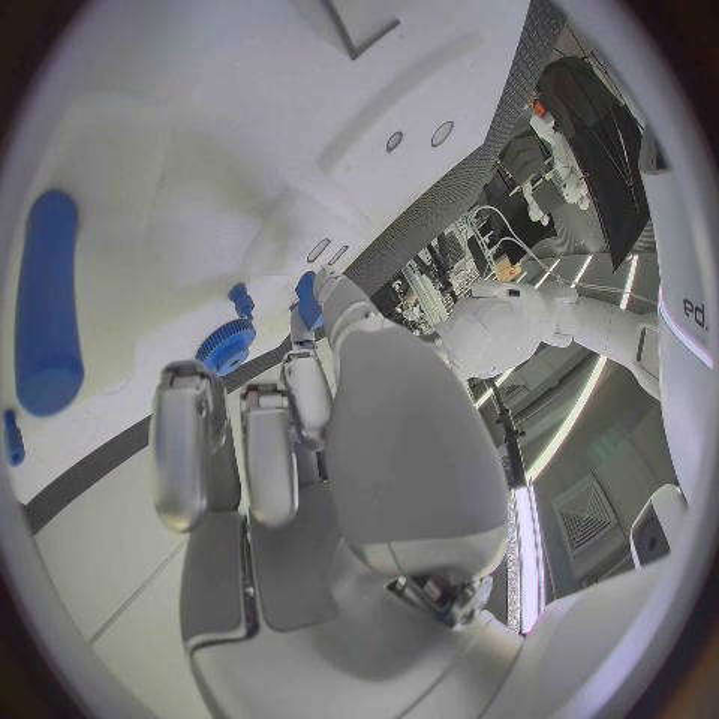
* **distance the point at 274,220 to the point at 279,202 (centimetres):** 1
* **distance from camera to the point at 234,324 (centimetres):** 16
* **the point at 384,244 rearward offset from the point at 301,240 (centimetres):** 17
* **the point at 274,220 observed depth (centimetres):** 10
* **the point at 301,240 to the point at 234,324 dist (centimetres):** 8
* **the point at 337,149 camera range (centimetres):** 8
